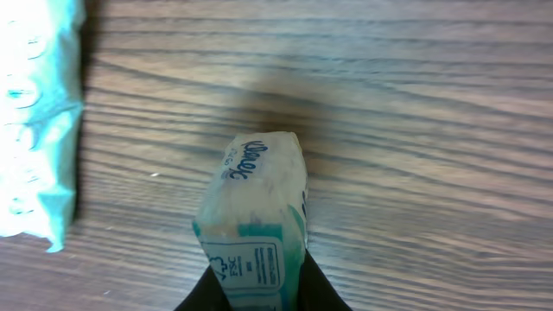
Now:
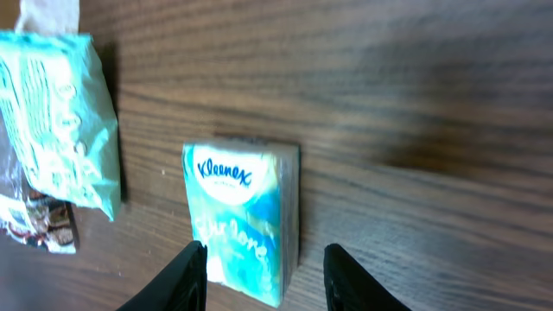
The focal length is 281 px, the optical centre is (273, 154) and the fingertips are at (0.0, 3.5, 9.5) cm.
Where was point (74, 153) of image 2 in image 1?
[16, 143]
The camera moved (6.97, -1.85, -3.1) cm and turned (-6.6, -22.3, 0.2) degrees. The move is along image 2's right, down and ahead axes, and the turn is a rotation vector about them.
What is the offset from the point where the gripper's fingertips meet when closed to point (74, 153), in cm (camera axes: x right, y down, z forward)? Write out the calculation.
Same point in image 1: (16, 143)
Lens distortion: small
Without the rotation = (16, 143) rotated by (6.6, 22.3, -0.2) degrees = (169, 116)
Parallax in x = 169 - 74 = 95 px
Pixels from centre = 169 - 273 = -104 px
Depth = (focal length * move right - pixels from centre * move ahead) / parallax = (281 * 6.97 - (-104) * (-3.1)) / 95 = (1958.57 - 322.4) / 95 = 1636.17 / 95 = 17.2 cm
Right of the camera ≈ -12.3 cm
Down from the camera ≈ -0.1 cm
Offset = (right, down, depth) - fingertips = (-12.3, -0.1, 17.2) - (0.0, 3.5, 9.5) = (-12.3, -3.6, 7.7) cm
Between the fingers? no
